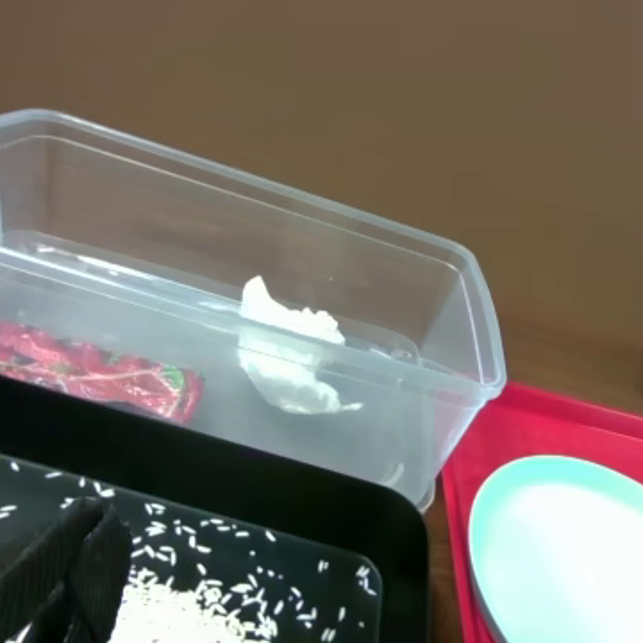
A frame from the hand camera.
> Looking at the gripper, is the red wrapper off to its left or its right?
Left, that's it.
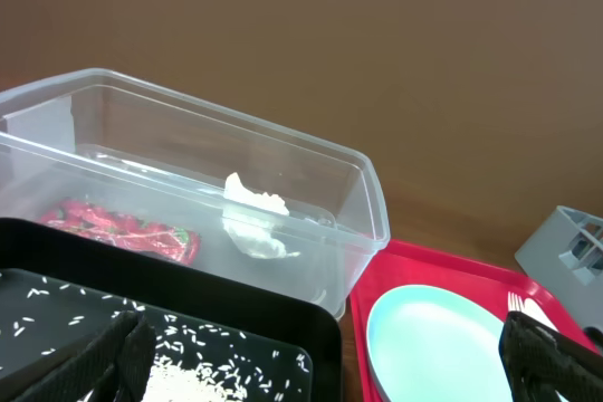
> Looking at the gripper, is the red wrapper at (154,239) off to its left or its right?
Left, that's it.
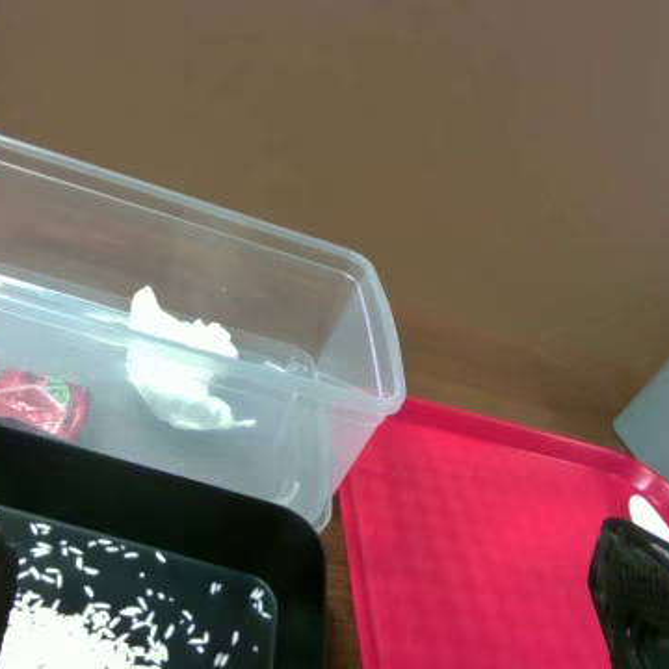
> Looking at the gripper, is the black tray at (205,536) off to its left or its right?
Left, that's it.
